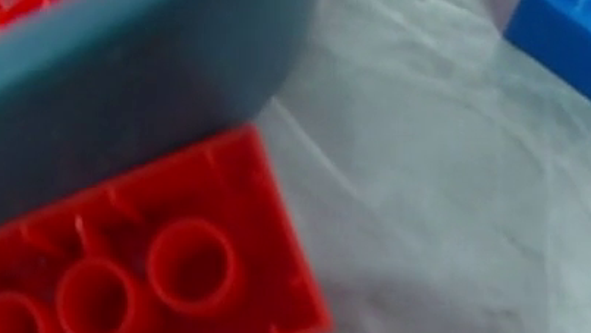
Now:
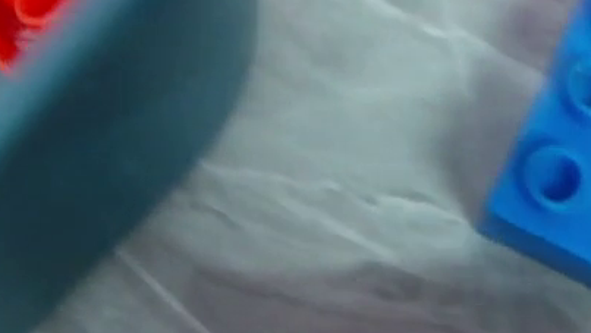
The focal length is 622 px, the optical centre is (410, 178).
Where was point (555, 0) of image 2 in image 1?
out of view
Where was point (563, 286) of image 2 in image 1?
[573, 98]
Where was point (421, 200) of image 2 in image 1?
[462, 6]
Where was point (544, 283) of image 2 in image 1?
[557, 91]
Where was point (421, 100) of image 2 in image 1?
out of view
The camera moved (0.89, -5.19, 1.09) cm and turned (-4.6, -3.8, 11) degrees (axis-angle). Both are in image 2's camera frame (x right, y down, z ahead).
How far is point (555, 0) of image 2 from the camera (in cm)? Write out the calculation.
In image 1: out of view, so can't triangulate
Estimated depth ≈ 12.1 cm
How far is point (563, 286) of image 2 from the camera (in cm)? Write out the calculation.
In image 1: (573, 98)
Lens distortion: too large to triangulate
Estimated depth ≈ 10.7 cm
